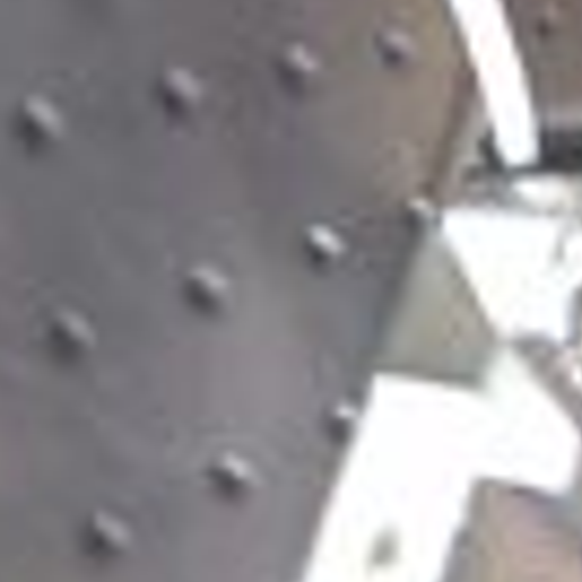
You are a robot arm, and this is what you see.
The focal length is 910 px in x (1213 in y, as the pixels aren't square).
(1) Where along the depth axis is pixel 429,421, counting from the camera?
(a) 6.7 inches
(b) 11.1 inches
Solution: (a) 6.7 inches
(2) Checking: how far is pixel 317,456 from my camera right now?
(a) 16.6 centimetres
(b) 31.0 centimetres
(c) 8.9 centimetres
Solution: (a) 16.6 centimetres
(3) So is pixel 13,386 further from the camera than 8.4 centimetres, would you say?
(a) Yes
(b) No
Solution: (a) Yes
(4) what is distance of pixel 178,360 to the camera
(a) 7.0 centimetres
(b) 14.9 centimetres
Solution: (b) 14.9 centimetres
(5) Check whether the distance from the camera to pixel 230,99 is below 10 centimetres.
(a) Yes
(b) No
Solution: (b) No
